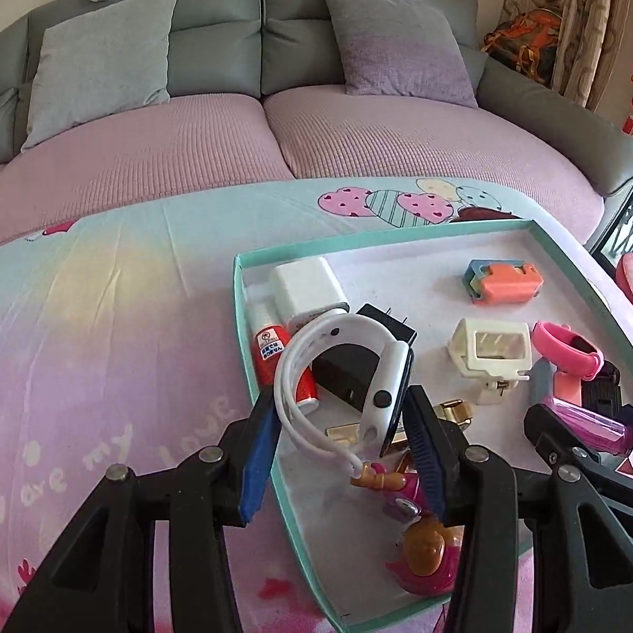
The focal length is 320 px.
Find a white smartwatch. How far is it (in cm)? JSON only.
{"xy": [336, 327], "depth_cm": 12.3}
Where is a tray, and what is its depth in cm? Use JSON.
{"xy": [342, 539], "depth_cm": 13.5}
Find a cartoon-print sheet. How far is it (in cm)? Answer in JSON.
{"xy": [79, 347], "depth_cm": 17.9}
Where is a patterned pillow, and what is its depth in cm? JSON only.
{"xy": [398, 48], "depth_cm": 59.8}
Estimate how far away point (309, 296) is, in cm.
19.5
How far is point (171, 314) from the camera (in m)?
0.207
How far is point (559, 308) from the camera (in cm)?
24.8
